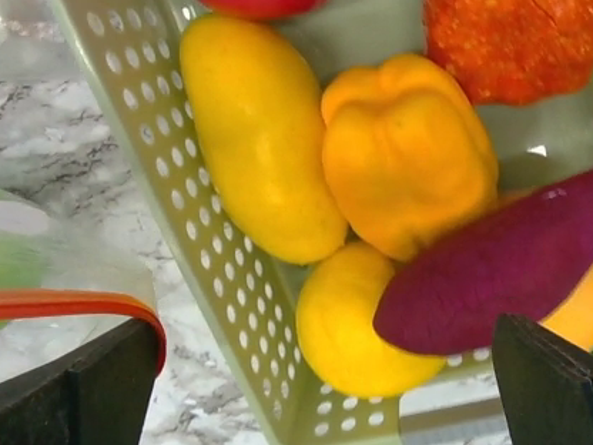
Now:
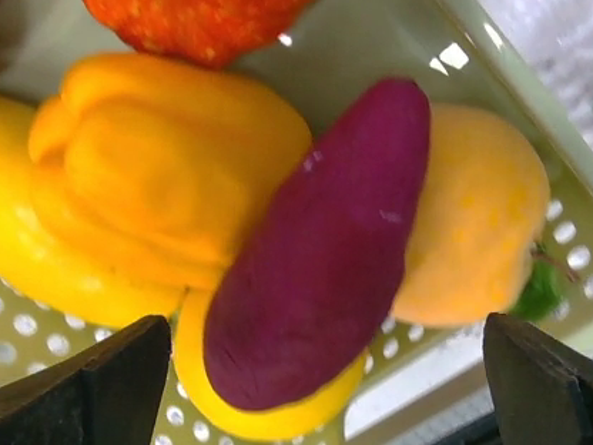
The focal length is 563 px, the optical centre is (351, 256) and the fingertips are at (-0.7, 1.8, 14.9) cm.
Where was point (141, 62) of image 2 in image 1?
[450, 77]
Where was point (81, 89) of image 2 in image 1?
[418, 73]
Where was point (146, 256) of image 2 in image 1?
[380, 204]
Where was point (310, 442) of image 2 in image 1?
[363, 409]
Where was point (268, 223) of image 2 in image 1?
[515, 220]
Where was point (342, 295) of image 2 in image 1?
[555, 287]
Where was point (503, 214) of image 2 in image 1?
out of view
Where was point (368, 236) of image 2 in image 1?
[581, 256]
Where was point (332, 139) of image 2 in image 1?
[575, 186]
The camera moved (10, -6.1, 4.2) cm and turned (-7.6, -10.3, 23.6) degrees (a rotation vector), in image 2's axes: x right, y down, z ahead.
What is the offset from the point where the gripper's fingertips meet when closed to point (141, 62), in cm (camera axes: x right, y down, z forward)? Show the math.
Match in image 1: (450, 77)
Lens distortion: small
Without the rotation = (450, 77) rotated by (7.6, 10.3, -23.6) degrees = (459, -66)
Shift in x = 459 − 141 = 318 px
Pixels from centre = 459 − 351 = 108 px
Depth = (focal length × move right − pixels from centre × move ahead) / shift = (563 × 10 − 108 × 4.2) / 318 = (5630 − 453.6) / 318 = 5176.4 / 318 = 16.3 cm
Right of the camera = (x − centre x) × depth / focal length = (141 − 351) × 16.3 / 563 = -6.1 cm
Down from the camera = (y − centre y) × depth / focal length = (62 − 256) × 16.3 / 563 = -5.6 cm
From the fingertips = (right, down, depth) − fingertips = (-6.1, -5.6, 16.3) − (-0.7, 1.8, 14.9) = (-5.4, -7.4, 1.4) cm
If I closed now, would that point be between the fingertips? no
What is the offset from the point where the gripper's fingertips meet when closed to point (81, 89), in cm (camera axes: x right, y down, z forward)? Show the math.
Match in image 1: (418, 73)
Lens distortion: small
Without the rotation = (418, 73) rotated by (7.6, 10.3, -23.6) degrees = (425, -53)
Shift in x = 425 − 81 = 344 px
Pixels from centre = 425 − 351 = 74 px
Depth = (focal length × move right − pixels from centre × move ahead) / shift = (563 × 10 − 74 × 4.2) / 344 = (5630 − 310.8) / 344 = 5319.2 / 344 = 15.5 cm
Right of the camera = (x − centre x) × depth / focal length = (81 − 351) × 15.5 / 563 = -7.4 cm
Down from the camera = (y − centre y) × depth / focal length = (89 − 256) × 15.5 / 563 = -4.6 cm
From the fingertips = (right, down, depth) − fingertips = (-7.4, -4.6, 15.5) − (-0.7, 1.8, 14.9) = (-6.7, -6.4, 0.6) cm
If I closed now, would that point be between the fingertips? no
